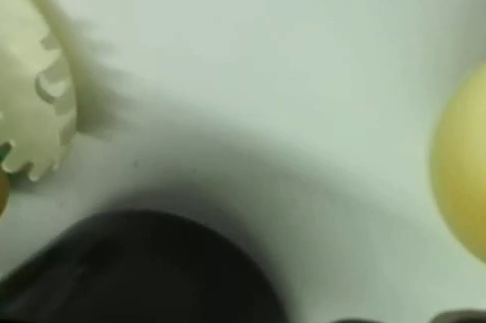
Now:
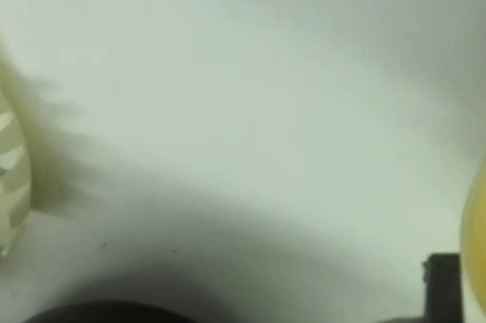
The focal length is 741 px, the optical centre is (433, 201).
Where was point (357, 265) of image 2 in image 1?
[347, 185]
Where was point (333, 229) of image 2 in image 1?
[327, 154]
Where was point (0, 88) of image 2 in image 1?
[50, 27]
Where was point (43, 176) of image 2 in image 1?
[86, 103]
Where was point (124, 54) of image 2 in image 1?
[153, 0]
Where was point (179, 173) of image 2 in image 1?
[198, 103]
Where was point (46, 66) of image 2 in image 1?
[88, 9]
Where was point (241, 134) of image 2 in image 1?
[251, 71]
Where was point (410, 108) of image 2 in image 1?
[391, 52]
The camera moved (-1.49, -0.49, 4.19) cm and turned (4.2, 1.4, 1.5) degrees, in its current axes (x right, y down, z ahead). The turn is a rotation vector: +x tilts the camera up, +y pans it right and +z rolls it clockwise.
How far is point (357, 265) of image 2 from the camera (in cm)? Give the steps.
Match in image 1: (347, 185)
Lens distortion: small
Without the rotation = (347, 185) rotated by (-4.2, -1.4, -1.5) degrees = (329, 242)
Shift in x = 329 − 357 = -28 px
Pixels from centre = 329 − 433 = -104 px
Depth = (focal length × move right − pixels from centre × move ahead) / shift = (741 × (-1.49) − (-104) × 4.19) / (-28) = (-1104.09 − (-435.76)) / (-28) = -668.33 / (-28) = 23.9 cm
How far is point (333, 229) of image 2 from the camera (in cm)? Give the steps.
Match in image 1: (327, 154)
Lens distortion: small
Without the rotation = (327, 154) rotated by (-4.2, -1.4, -1.5) degrees = (308, 211)
Shift in x = 308 − 333 = -25 px
Pixels from centre = 308 − 433 = -125 px
Depth = (focal length × move right − pixels from centre × move ahead) / shift = (741 × (-1.49) − (-125) × 4.19) / (-25) = (-1104.09 − (-523.75)) / (-25) = -580.34 / (-25) = 23.2 cm
